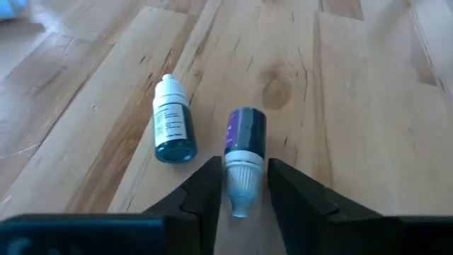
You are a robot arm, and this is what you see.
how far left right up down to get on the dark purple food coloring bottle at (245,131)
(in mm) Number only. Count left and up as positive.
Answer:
(2, 19)
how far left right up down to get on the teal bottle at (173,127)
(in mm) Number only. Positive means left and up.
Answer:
(35, 21)
